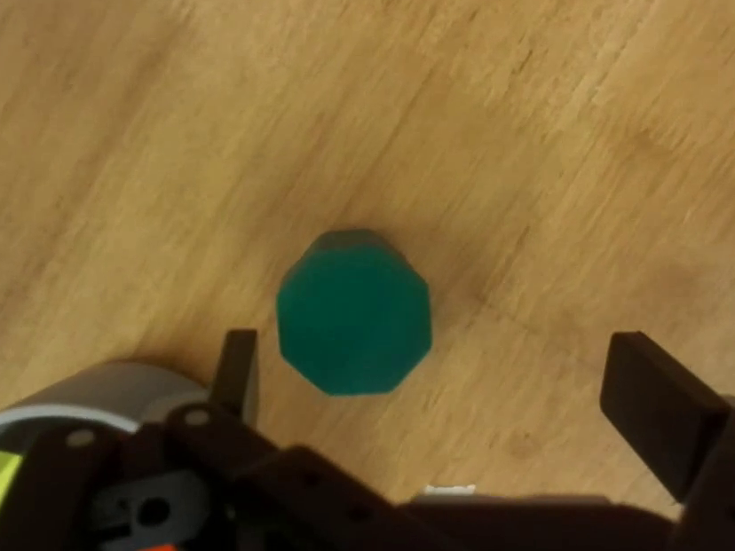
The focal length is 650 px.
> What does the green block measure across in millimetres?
39 mm.
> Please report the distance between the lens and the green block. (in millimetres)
155 mm.
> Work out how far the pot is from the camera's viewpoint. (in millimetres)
171 mm.
